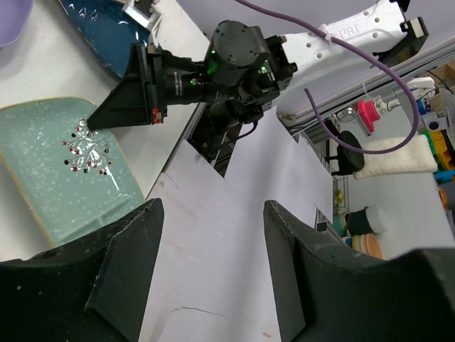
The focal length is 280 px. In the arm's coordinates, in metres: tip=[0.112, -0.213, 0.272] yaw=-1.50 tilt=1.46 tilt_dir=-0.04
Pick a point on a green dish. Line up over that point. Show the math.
Green dish: pixel (76, 183)
Going straight down, the gripper lands at: (49, 269)
Error right in the image ≈ -0.006 m (as if seen from straight overhead; perspective puts the point's pixel right of the landing spot)
Error up in the image ≈ 0.095 m
Image right, in the arm's axes = (cos(yaw), sin(yaw)) = (cos(-1.50), sin(-1.50)) = (0.071, -0.997)
Image up, in the arm's axes = (-sin(yaw), cos(yaw)) = (0.997, 0.071)
Move = error right × image right + error up × image up = -0.006 × (0.071, -0.997) + 0.095 × (0.997, 0.071) = (0.094, 0.013) m
Goal = tip + move = (0.112, -0.213) + (0.094, 0.013) = (0.206, -0.200) m
Length of the move = √(0.094² + 0.013²) = 0.095 m
Lined up to begin with (within 0.02 m)? 0.095 ≥ 0.02, so no
